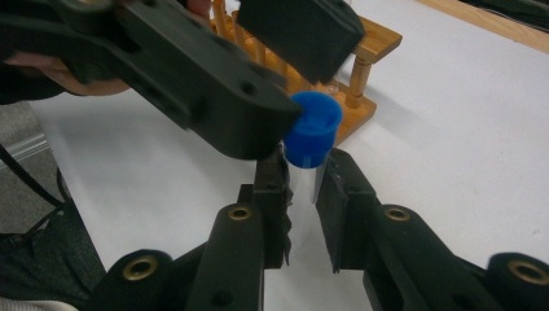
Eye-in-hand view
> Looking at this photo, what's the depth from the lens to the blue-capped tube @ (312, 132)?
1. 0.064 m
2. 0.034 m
1.
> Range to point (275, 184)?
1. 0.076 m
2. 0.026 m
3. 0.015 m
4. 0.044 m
1.
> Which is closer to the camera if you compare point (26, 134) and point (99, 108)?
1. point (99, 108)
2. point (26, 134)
1.
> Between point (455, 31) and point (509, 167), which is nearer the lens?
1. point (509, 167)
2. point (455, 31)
1.
